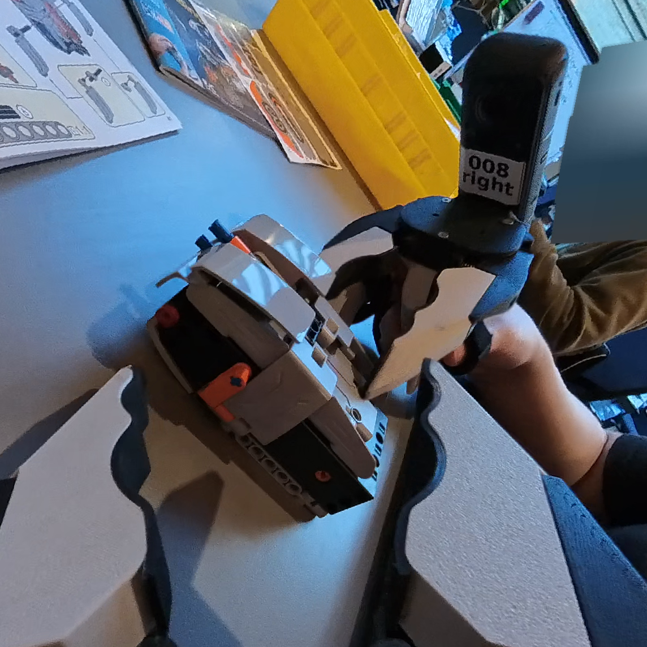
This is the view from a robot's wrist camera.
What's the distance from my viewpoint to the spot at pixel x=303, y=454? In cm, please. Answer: Around 17.3cm.
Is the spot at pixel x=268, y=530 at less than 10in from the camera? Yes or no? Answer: yes
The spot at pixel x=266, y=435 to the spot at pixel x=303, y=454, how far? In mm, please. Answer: They're about 17mm apart.
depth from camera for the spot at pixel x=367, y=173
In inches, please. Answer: I'd say 22.7in.
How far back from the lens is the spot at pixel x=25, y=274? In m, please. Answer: Roughly 0.151m from the viewpoint.
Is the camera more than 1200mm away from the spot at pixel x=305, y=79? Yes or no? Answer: no
